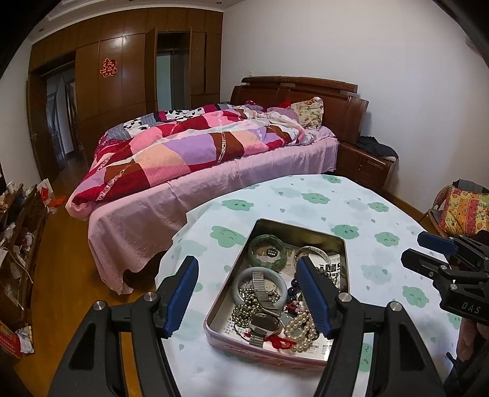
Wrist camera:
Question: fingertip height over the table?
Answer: 12.0cm

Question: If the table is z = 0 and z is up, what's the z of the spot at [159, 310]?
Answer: 14.8cm

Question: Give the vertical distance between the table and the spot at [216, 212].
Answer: 0.0cm

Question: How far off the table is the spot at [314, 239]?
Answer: 2.2cm

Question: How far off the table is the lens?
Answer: 22.5cm

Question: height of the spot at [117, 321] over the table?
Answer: 14.8cm

